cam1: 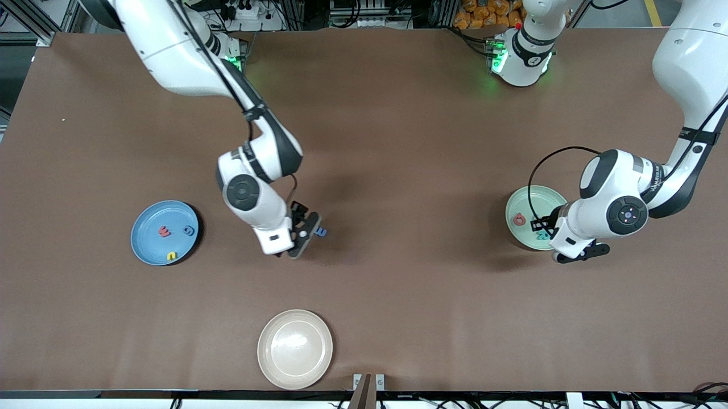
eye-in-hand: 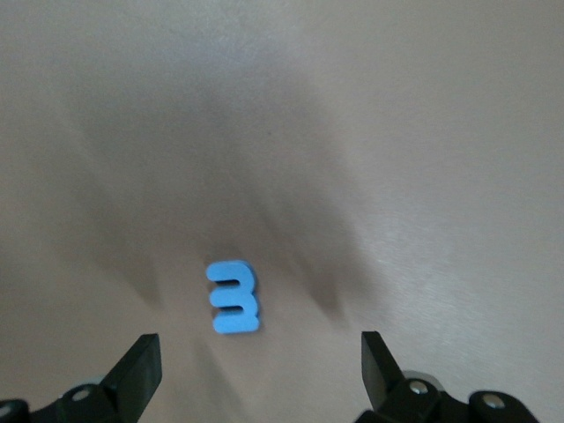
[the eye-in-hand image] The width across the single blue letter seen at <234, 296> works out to 2.4cm.
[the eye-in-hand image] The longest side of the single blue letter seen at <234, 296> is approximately 3.7cm.
